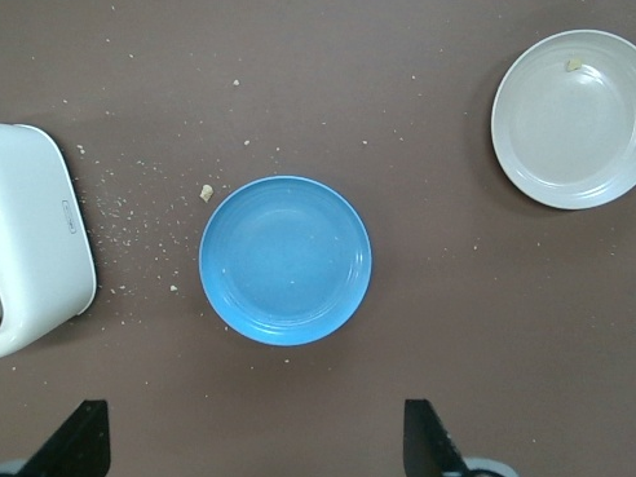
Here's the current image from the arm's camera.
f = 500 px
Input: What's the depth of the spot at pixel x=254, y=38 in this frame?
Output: Roughly 21.9in
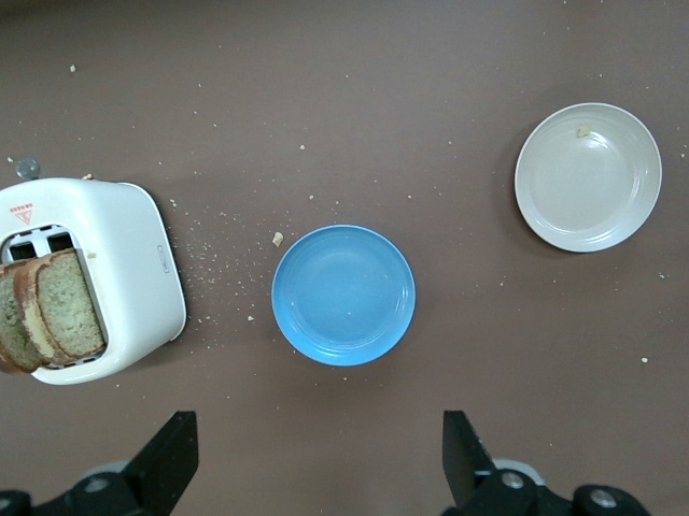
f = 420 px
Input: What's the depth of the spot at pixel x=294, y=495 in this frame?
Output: Roughly 24.9in
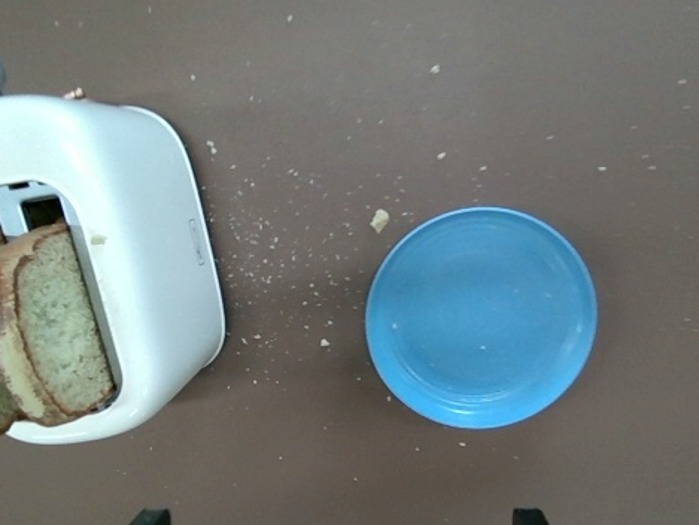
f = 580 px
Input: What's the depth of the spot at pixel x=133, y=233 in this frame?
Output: Roughly 14.6in
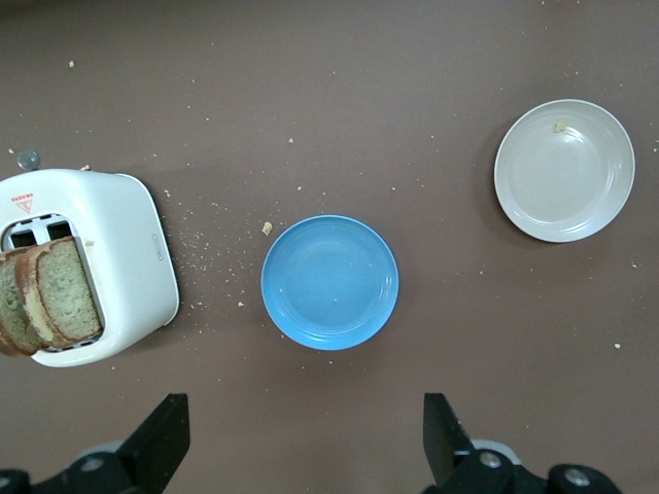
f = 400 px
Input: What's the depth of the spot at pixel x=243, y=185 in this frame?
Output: Roughly 22.9in
